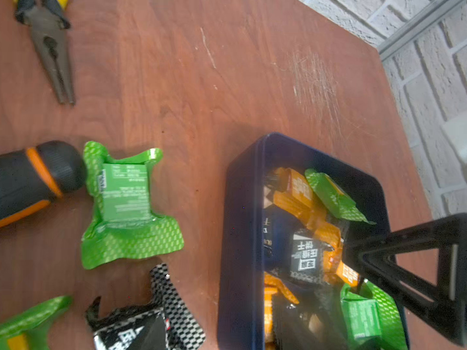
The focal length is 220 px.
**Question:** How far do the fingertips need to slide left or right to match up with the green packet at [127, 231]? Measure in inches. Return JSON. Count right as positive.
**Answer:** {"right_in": -3.1}

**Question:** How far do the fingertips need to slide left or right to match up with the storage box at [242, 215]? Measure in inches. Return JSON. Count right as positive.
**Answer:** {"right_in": 0.6}

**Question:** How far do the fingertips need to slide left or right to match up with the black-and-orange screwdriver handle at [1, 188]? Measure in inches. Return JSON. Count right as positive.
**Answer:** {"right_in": -5.9}

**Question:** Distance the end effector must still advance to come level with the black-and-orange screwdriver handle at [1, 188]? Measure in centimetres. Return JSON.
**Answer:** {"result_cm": 7.1}

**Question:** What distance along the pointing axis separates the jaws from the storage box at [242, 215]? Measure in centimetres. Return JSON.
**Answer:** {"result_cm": 11.0}

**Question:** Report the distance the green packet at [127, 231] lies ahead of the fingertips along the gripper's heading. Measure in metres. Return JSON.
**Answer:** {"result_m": 0.084}

